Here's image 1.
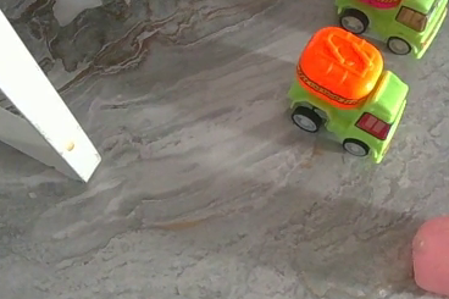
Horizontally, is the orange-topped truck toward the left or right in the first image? Right.
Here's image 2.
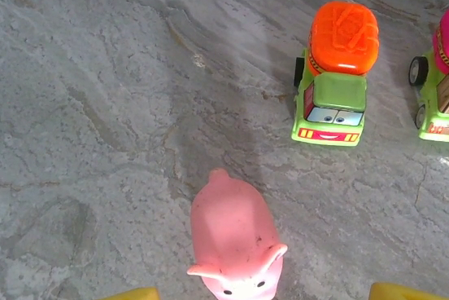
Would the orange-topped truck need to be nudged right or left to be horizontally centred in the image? Left.
